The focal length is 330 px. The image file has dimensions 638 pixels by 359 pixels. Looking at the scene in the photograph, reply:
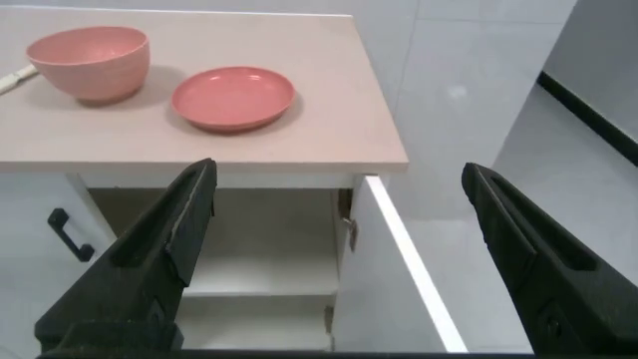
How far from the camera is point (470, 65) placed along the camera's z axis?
3.063ft

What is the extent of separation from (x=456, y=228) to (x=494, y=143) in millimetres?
381

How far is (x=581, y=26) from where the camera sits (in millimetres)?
1804

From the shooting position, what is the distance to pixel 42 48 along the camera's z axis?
0.44 metres

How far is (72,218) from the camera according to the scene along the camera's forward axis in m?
0.45

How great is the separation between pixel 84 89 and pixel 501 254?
0.50m

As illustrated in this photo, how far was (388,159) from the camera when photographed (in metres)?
0.41

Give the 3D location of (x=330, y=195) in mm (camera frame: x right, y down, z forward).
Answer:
(32, 50, 846)

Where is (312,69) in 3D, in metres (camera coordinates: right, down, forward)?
(-0.010, -0.195, 0.591)

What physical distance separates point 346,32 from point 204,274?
0.60 metres

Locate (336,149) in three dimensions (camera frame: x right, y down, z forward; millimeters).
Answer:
(23, -35, 413)

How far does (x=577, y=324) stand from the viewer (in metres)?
0.07

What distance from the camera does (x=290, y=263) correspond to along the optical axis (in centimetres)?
70.5

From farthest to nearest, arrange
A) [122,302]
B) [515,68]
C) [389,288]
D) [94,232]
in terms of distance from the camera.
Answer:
1. [515,68]
2. [94,232]
3. [389,288]
4. [122,302]

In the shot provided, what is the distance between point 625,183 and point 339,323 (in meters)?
1.74

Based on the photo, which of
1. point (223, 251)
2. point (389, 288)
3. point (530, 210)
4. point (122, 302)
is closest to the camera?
point (122, 302)

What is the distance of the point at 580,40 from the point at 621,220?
3.422 feet

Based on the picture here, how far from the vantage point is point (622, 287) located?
0.07 meters

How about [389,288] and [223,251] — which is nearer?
[389,288]

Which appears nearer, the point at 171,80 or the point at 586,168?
the point at 171,80

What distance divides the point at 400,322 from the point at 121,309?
0.33 m

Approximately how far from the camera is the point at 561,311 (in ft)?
0.24

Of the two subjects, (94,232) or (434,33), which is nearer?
(94,232)
